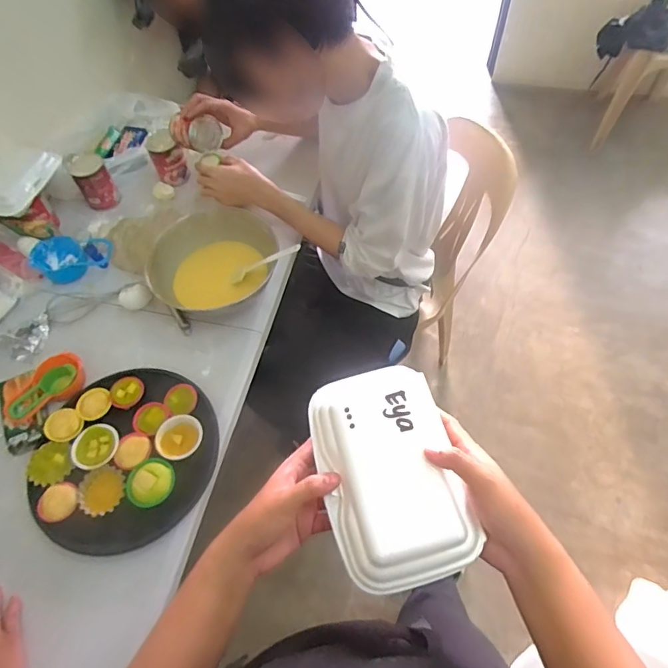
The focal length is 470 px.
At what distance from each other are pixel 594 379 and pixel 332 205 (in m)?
0.949

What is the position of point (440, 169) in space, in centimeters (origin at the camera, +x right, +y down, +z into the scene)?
(17.5, -27.2, 78.1)

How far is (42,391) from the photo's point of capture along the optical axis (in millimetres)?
783

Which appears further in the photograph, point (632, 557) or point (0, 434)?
point (632, 557)

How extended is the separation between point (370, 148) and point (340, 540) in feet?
1.906

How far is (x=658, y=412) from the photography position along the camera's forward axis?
1.328 m

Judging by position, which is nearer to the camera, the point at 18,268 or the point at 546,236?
the point at 18,268

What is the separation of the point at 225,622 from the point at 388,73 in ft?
2.378

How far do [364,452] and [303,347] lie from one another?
73.1cm

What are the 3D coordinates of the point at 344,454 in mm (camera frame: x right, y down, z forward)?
(9, 107, 420)

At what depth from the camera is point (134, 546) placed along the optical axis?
2.204ft

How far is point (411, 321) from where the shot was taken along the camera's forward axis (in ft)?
3.691

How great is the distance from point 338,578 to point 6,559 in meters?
0.769

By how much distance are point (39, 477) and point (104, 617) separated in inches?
8.80

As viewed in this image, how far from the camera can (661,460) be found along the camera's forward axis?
4.176ft

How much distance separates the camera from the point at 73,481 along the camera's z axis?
71.2 centimetres

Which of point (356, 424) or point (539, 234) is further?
point (539, 234)

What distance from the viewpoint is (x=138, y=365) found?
2.708ft

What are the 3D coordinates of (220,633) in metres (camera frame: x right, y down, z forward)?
(-0.093, 0.245, 0.387)

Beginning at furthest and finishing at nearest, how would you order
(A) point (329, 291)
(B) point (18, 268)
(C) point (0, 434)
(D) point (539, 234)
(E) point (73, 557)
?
(D) point (539, 234) > (A) point (329, 291) > (B) point (18, 268) > (C) point (0, 434) > (E) point (73, 557)

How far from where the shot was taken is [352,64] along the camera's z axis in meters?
0.725

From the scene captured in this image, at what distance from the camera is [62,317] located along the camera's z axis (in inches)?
34.30

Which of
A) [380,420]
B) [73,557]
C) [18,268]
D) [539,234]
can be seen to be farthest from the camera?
[539,234]
